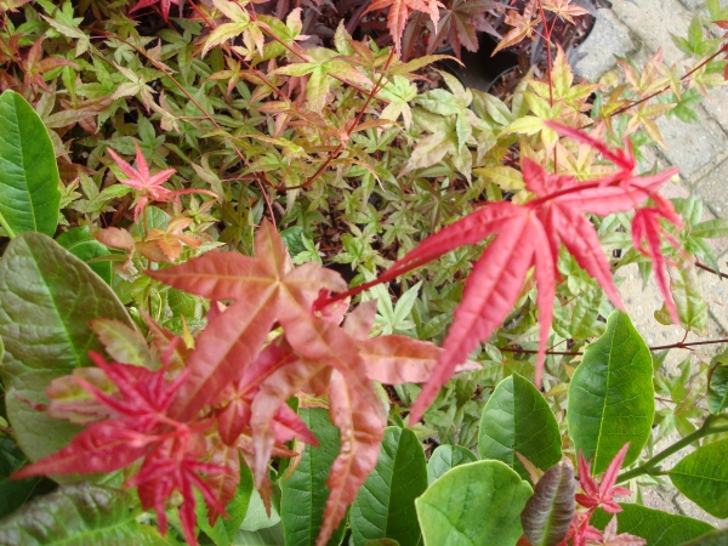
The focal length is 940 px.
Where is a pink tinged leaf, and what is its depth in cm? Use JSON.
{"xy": [484, 301], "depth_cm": 24.2}
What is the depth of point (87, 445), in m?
0.255
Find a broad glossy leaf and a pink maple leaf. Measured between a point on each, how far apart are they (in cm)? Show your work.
Broad glossy leaf: at (612, 394), depth: about 36.6 cm
Pink maple leaf: at (149, 182), depth: about 39.1 cm
Offset in the image plane: about 20.4 cm
Depth offset = 39.1 - 36.6 = 2.5 cm
Distance = sqrt(offset in the image plane^2 + depth offset^2) = sqrt(20.4^2 + 2.5^2) = 20.6 cm
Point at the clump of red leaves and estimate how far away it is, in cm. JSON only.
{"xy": [538, 250], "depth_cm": 25.3}
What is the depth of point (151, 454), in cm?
25.9
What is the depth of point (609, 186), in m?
0.259
